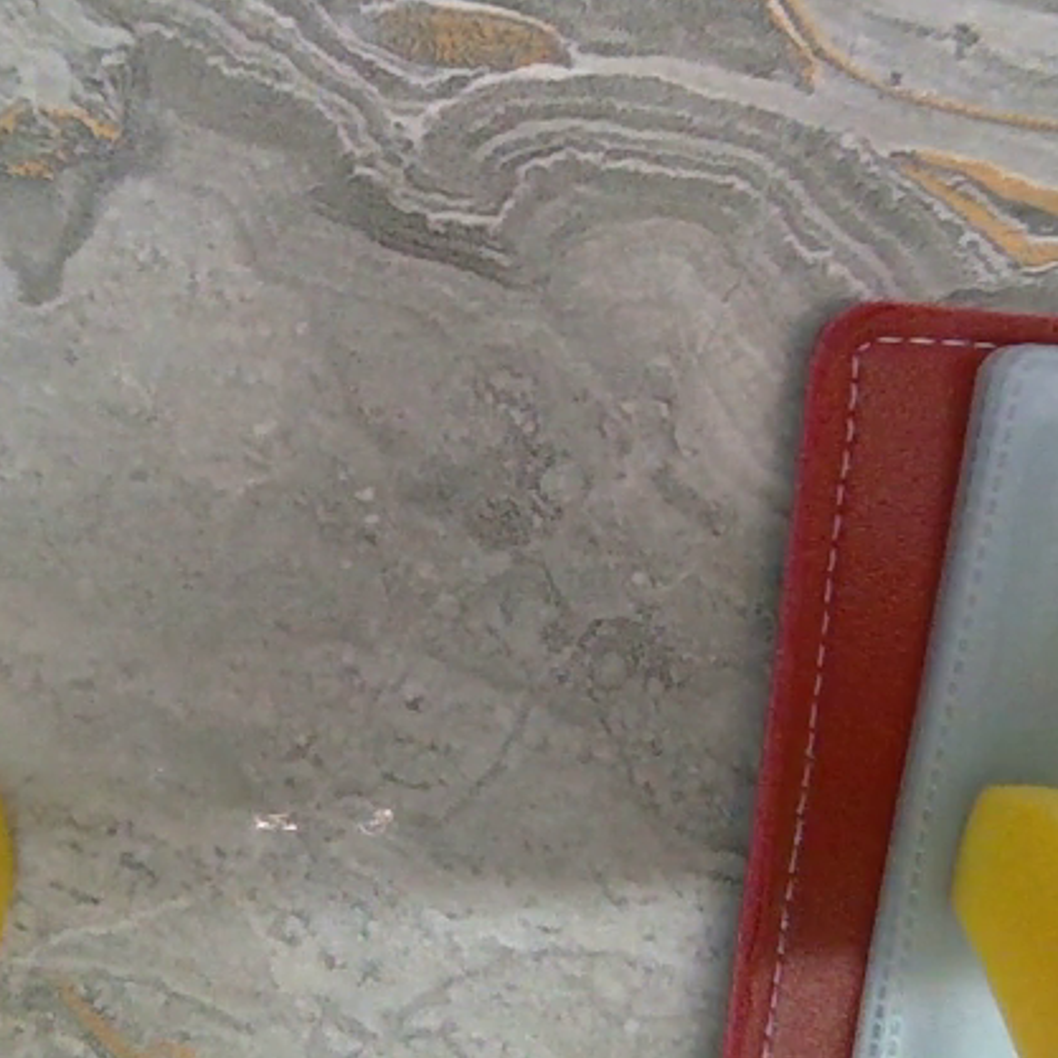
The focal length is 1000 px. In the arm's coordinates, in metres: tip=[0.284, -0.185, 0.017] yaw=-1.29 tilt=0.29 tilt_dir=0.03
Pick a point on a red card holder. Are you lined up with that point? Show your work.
Red card holder: at (896, 364)
Where the gripper would land: (481, 814)
Error right in the image ≈ 0.037 m
Error up in the image ≈ 0.043 m
Image right, in the arm's axes = (cos(yaw), sin(yaw)) = (cos(-1.29), sin(-1.29)) = (0.277, -0.961)
Image up, in the arm's axes = (-sin(yaw), cos(yaw)) = (0.961, 0.277)
Move = error right · image right + error up · image up = 0.037 · (0.277, -0.961) + 0.043 · (0.961, 0.277) = (0.052, -0.024) m
Goal = tip + move = (0.284, -0.185) + (0.052, -0.024) = (0.336, -0.209) m
Distance to move = √(0.052² + (-0.024)²) = 0.057 m
Lined up (within 0.02 m)? 0.057 ≥ 0.02, so no
